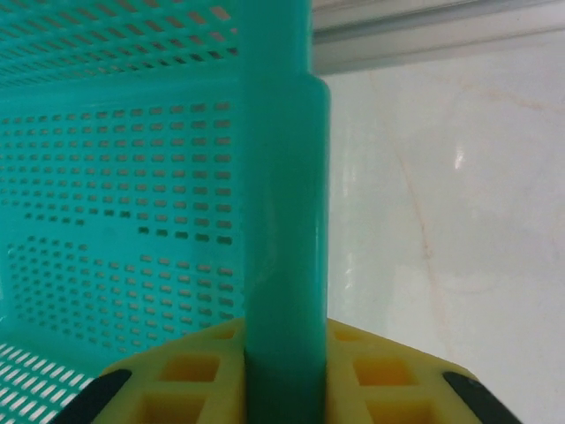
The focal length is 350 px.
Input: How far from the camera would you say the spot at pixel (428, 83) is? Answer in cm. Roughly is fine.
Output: 16
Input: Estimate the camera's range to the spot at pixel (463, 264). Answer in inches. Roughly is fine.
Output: 6
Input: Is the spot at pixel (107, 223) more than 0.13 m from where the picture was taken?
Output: yep
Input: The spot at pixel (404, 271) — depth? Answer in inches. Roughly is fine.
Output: 7
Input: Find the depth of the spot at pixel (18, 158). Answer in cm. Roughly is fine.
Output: 26
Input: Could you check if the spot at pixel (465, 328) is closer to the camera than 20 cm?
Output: yep
